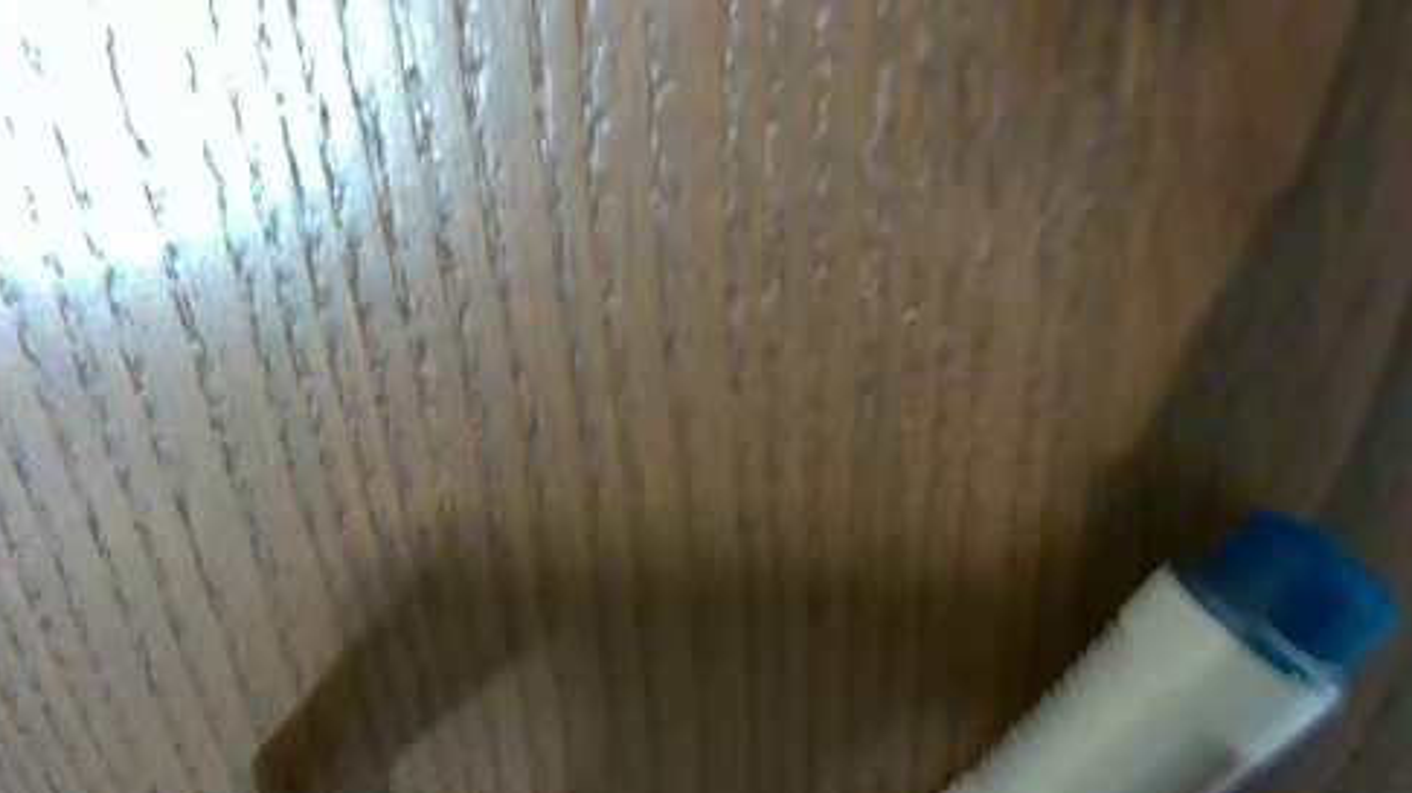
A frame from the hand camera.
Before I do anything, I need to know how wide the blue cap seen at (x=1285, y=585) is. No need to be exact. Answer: Roughly 14 mm.
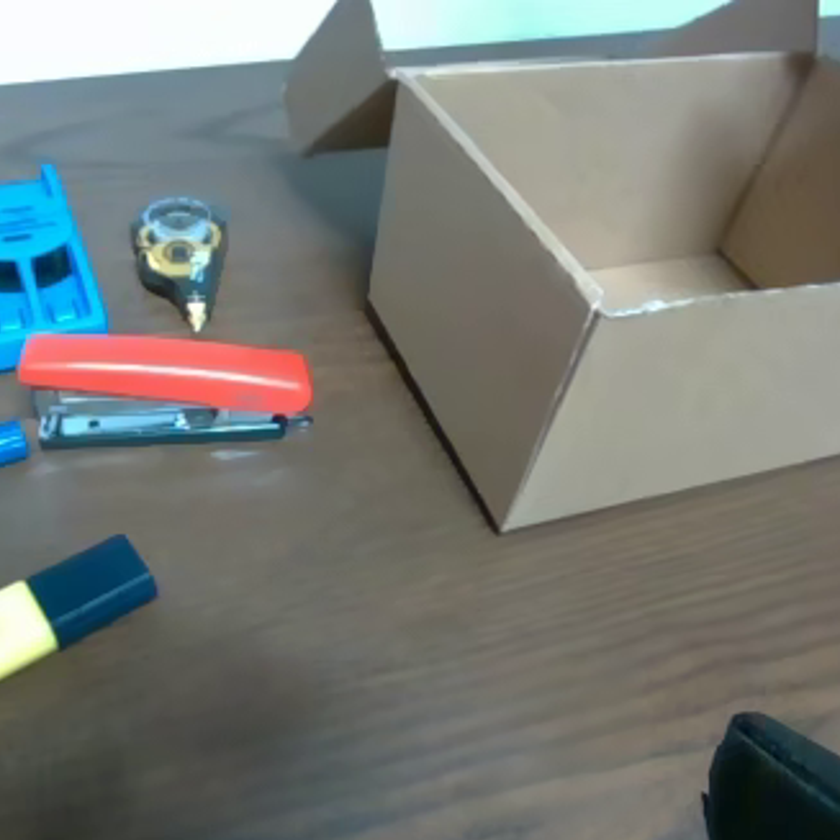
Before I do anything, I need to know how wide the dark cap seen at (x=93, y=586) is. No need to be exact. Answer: Roughly 22 mm.
